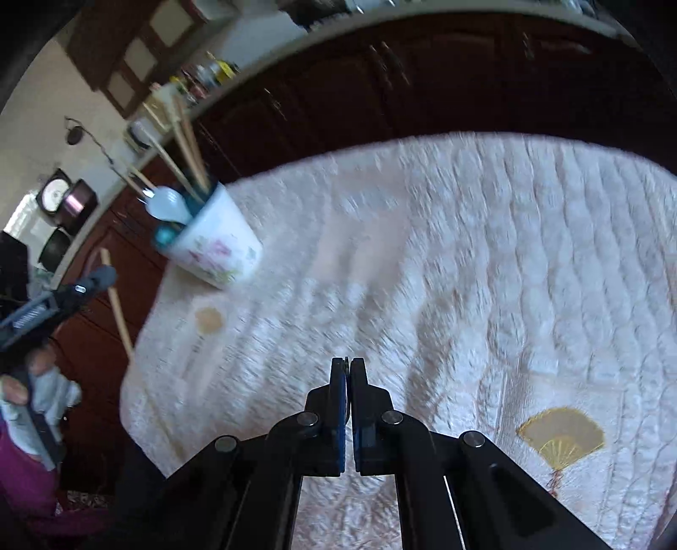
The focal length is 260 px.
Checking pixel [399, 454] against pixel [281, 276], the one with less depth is pixel [399, 454].
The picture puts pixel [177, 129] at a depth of 183 mm.
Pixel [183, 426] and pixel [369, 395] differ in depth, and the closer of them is pixel [369, 395].
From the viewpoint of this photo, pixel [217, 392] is 242 mm away.
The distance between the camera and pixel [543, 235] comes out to 175 mm.
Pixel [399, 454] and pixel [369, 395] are 29 mm apart.
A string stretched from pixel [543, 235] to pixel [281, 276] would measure 277 mm.
